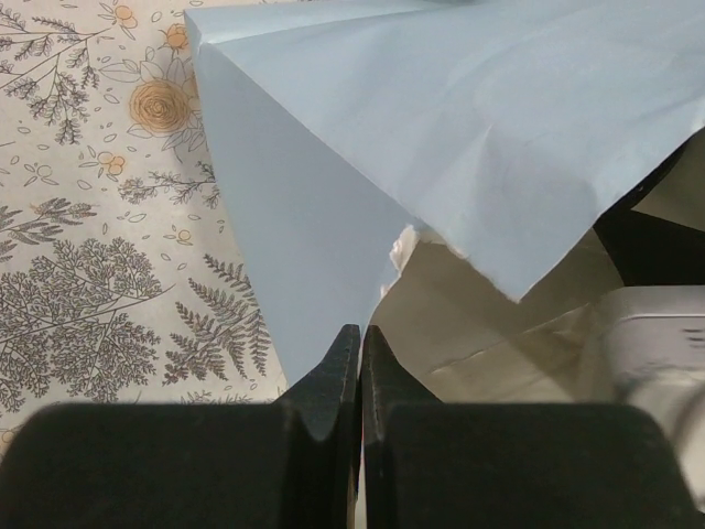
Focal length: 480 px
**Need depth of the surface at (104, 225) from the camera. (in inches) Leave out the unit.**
12.4

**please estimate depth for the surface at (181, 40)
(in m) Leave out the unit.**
0.347

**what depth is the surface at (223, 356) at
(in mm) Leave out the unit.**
324

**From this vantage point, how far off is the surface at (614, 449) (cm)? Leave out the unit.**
3.2

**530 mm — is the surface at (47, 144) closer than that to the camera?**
Yes

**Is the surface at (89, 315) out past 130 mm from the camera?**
Yes

